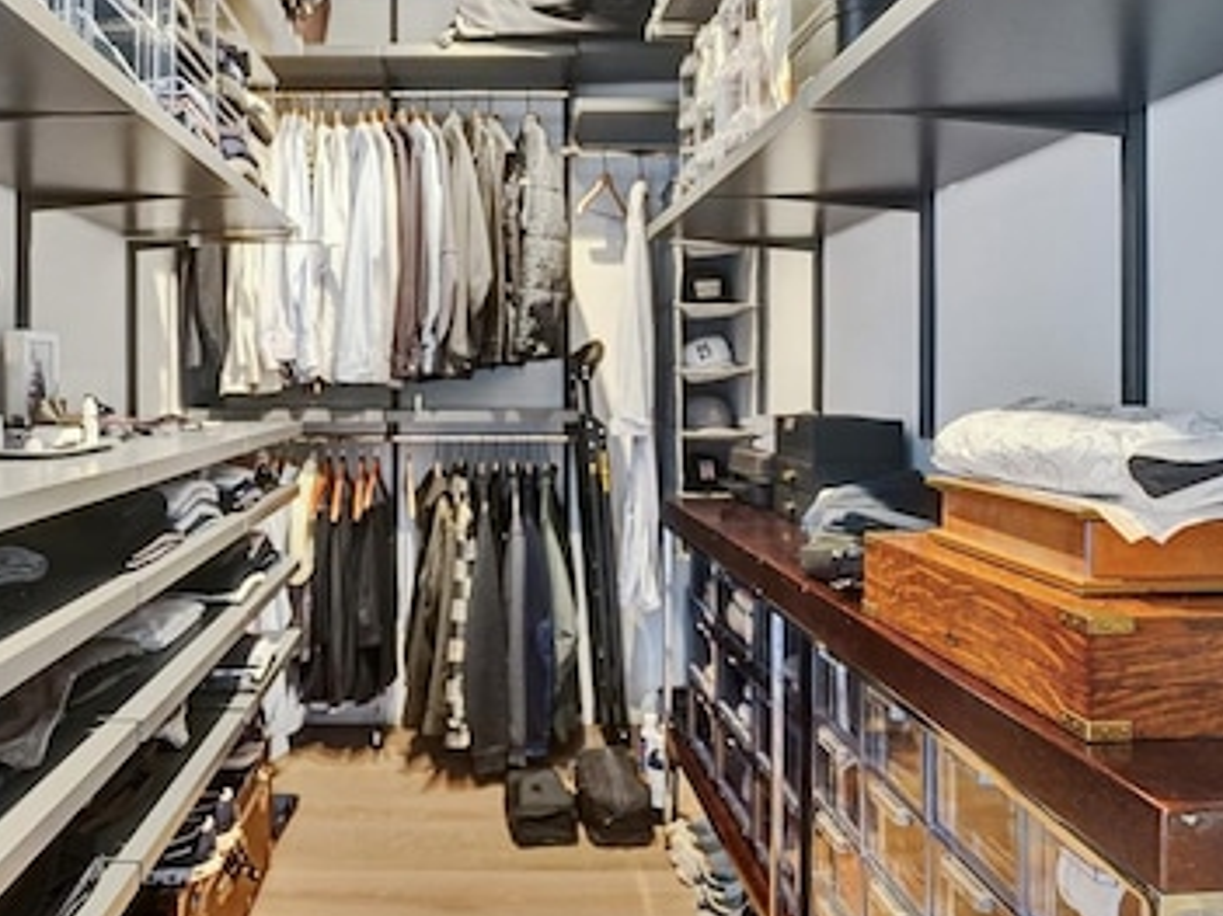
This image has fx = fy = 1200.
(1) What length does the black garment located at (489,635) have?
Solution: I make the black garment located at (489,635) about 0.78 m.
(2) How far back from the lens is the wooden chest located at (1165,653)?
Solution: That's 0.89 m.
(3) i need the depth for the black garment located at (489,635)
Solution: 3.08 m from the camera.
